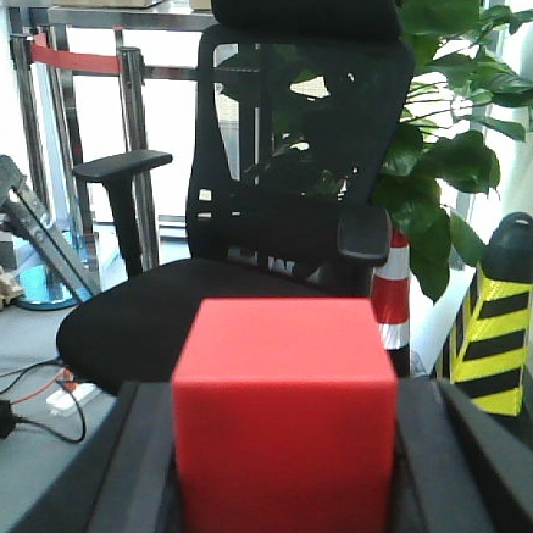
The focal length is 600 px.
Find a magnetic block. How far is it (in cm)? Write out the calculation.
Position in the image: (284, 383)
Edges: (176, 429), (393, 429)
Apparent size = 393 - 176 = 217 px
True size ~ 3.0 cm
Distance from the camera = focal length * true size / apparent size = 600 * 3.0 / 217 = 8.3 cm
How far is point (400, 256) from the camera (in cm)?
155.2
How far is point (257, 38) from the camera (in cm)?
127.5
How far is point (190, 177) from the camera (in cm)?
141.2
